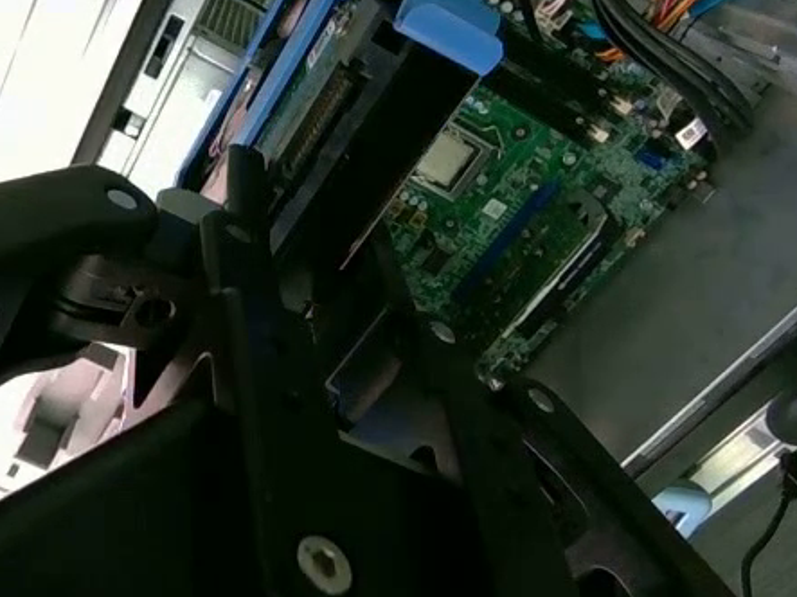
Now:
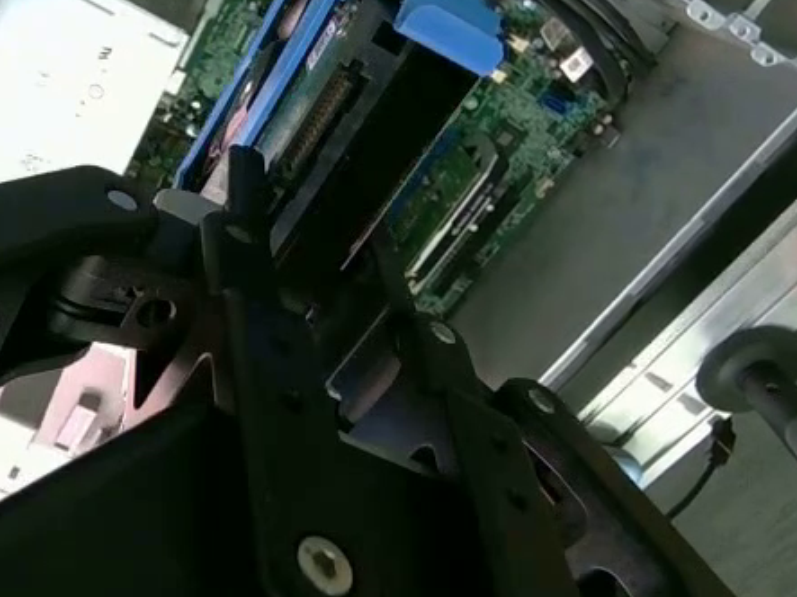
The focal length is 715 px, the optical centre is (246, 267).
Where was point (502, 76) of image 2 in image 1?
[605, 136]
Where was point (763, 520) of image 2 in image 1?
[783, 529]
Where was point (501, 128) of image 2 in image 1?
[596, 182]
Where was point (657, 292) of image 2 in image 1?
[777, 356]
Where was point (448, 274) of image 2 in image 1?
[537, 317]
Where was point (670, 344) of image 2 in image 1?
hidden
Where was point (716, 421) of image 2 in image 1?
[784, 454]
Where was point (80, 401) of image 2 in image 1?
hidden
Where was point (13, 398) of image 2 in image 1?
hidden
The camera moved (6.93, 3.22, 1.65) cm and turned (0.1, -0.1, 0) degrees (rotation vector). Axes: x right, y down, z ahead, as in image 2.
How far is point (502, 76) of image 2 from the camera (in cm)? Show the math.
In image 1: (605, 136)
Lens distortion: small
Corrected for the turn = (605, 136) rotated by (-0.1, 0.1, 0) degrees = (606, 137)
Shift in x = 606 − 502 = 104 px
Pixels from centre = 606 − 246 = 360 px
Depth = (focal length × move right − pixels from centre × move ahead) ÷ shift = (715 × 6.93 − 360 × 1.65) ÷ 104 = (4954.95 − 594) ÷ 104 = 4360.95 ÷ 104 = 41.9 cm
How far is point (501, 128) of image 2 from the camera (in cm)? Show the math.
In image 1: (596, 182)
Lens distortion: small
Corrected for the turn = (596, 182) rotated by (-0.1, 0.1, 0) degrees = (597, 183)
Shift in x = 597 − 501 = 96 px
Pixels from centre = 597 − 246 = 351 px
Depth = (focal length × move right − pixels from centre × move ahead) ÷ shift = (715 × 6.93 − 351 × 1.65) ÷ 96 = (4954.95 − 579.15) ÷ 96 = 4375.8 ÷ 96 = 45.6 cm
